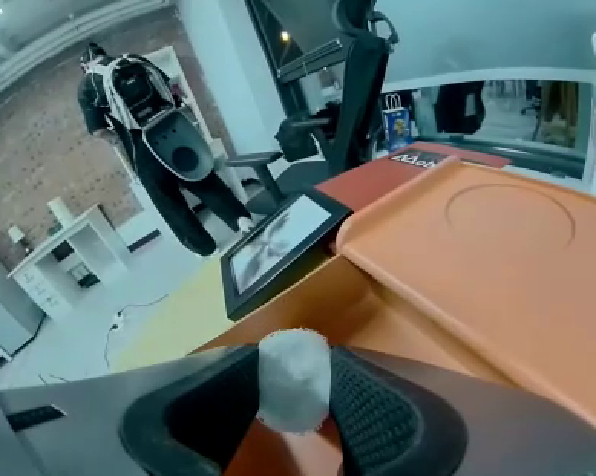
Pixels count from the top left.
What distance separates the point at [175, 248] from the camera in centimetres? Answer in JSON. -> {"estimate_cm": 219}
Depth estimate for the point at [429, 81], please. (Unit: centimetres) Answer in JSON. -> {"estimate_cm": 97}
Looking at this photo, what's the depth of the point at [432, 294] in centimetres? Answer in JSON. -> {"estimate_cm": 10}
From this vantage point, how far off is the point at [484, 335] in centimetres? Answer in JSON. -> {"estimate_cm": 8}
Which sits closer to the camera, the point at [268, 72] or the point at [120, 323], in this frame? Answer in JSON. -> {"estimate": "point at [120, 323]"}
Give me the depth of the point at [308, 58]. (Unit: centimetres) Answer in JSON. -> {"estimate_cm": 141}
